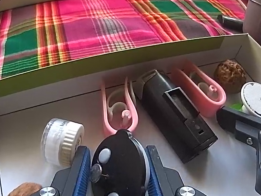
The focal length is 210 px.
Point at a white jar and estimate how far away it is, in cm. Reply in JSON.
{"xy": [62, 140], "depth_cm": 10.7}
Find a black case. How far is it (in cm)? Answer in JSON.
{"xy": [177, 115], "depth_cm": 12.7}
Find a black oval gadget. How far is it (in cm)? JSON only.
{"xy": [118, 173], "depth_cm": 10.1}
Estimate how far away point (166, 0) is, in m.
0.279
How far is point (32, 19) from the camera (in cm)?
22.7
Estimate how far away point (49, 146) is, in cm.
10.6
